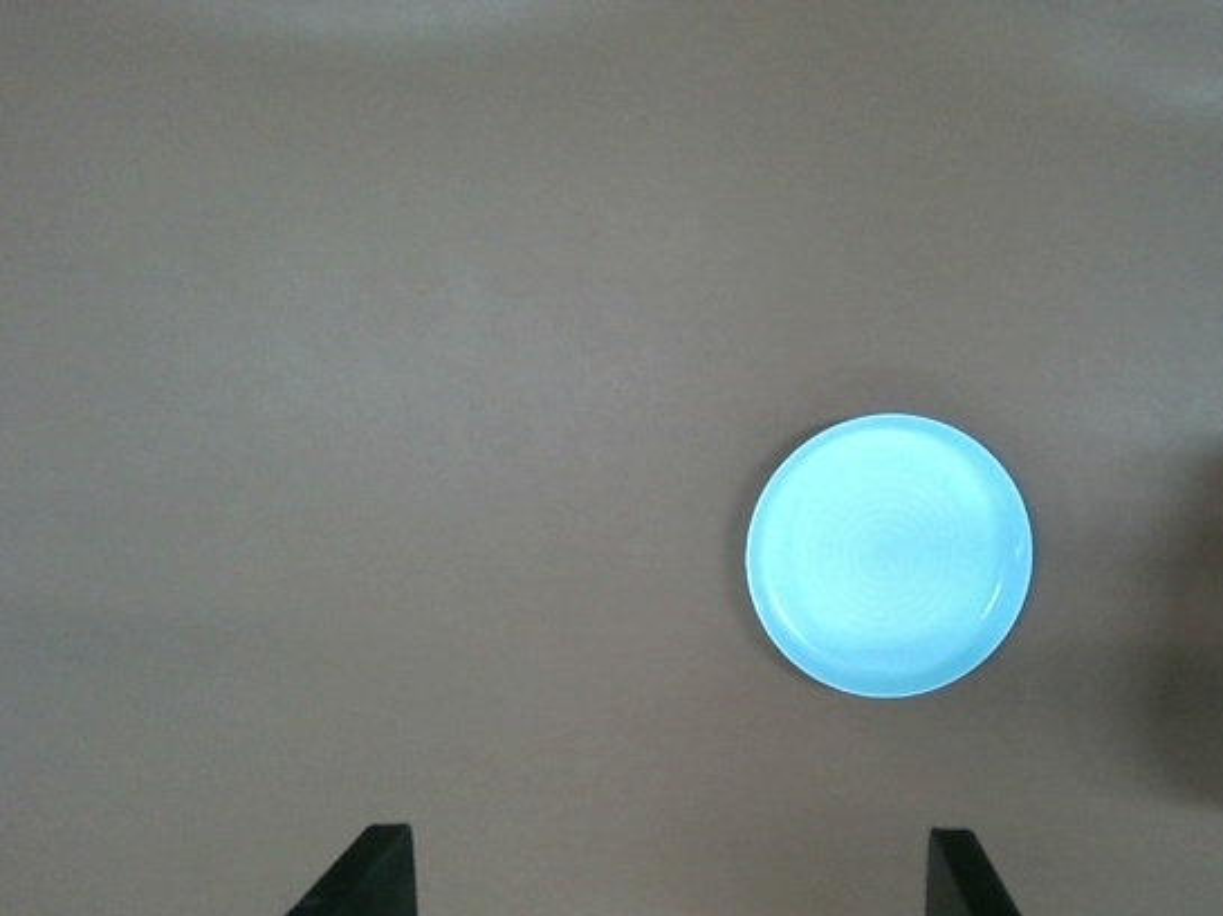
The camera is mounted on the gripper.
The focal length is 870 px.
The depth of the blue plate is 57.4 centimetres.
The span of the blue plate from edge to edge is 18.4 centimetres.
